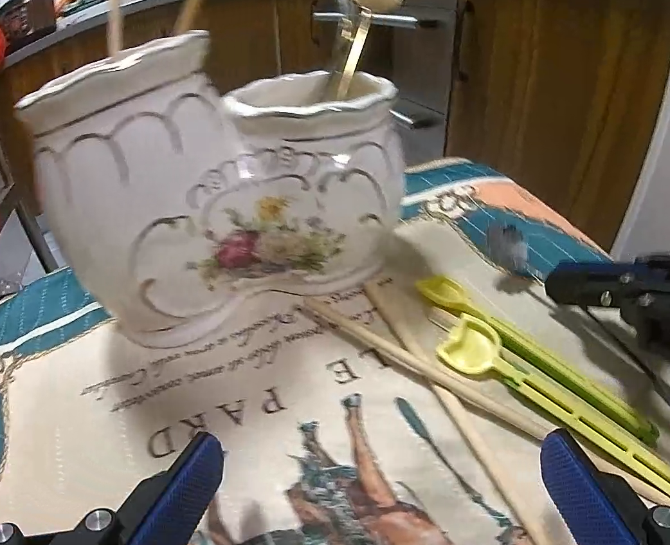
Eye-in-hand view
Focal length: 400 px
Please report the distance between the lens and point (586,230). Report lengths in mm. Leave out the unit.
473
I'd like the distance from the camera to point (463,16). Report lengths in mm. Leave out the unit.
538
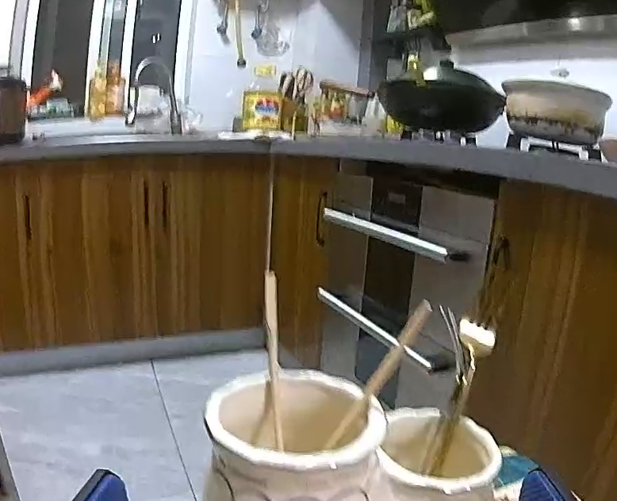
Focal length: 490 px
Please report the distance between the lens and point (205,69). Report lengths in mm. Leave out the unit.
2062
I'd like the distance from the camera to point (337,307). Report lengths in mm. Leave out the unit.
1166
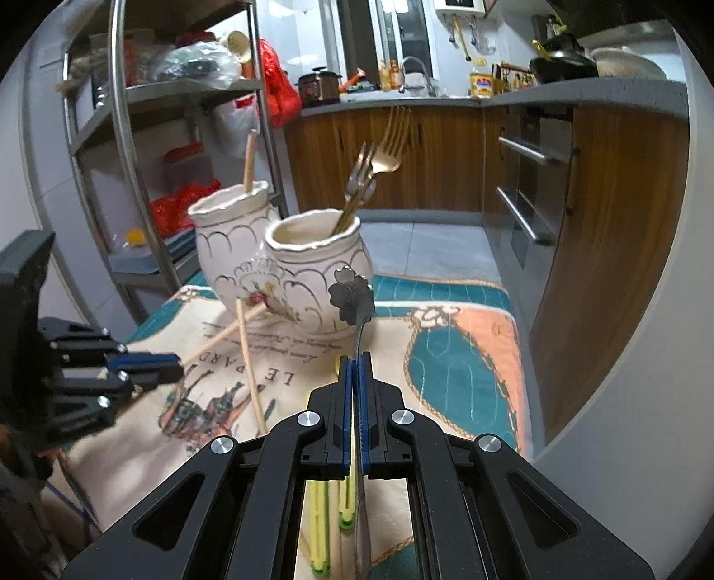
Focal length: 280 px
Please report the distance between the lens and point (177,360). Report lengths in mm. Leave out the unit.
171
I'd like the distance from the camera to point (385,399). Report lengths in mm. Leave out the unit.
90
